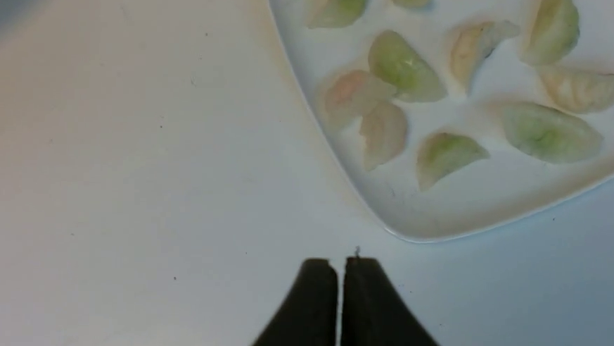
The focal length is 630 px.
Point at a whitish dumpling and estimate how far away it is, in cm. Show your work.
Position in the image: (548, 134)
Edge pixels: (502, 118), (598, 152)
Size in pixels = sqrt((598 - 502)**2 + (152 - 118)**2) = 102 px
Physical size ~ 6.4 cm
Distance from the camera = focal length * physical size / size in pixels = 630 * 6.4 / 102 = 39.5 cm
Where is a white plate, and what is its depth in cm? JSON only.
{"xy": [508, 185], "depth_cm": 39.1}
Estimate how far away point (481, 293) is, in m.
0.373
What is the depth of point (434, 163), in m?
0.384
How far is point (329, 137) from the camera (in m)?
0.390
